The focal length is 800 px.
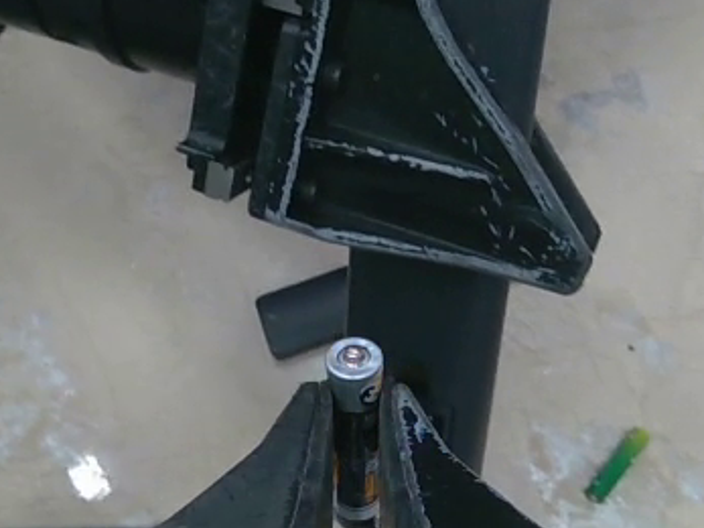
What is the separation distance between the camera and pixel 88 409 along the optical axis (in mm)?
438

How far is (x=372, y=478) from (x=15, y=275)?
1.277 ft

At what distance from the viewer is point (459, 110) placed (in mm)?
193

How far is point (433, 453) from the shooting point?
0.106 m

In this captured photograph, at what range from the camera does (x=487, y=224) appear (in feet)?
0.661

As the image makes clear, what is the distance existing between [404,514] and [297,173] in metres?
0.120

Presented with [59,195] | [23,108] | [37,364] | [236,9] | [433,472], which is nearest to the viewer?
[433,472]

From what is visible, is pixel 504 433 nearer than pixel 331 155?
No

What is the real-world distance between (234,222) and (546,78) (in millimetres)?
217

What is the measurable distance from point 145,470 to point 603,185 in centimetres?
30.6

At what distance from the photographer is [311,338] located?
17.11 inches

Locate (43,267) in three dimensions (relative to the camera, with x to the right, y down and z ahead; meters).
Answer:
(-0.184, 0.002, 0.479)

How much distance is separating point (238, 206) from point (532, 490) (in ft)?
0.775

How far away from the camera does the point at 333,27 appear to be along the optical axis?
18.4cm

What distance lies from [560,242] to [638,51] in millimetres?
364

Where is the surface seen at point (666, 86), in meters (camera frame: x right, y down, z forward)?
(0.197, -0.111, 0.500)

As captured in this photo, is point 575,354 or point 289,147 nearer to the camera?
point 289,147

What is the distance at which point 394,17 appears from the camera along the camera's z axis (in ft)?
0.618

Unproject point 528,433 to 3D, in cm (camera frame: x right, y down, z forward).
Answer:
(9.2, 8.9, 41.2)

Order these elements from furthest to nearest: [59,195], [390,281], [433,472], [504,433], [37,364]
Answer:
[59,195]
[37,364]
[504,433]
[390,281]
[433,472]

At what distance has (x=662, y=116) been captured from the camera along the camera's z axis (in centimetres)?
49.0

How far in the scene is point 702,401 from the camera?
412 mm

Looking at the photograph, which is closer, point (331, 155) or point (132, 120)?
point (331, 155)
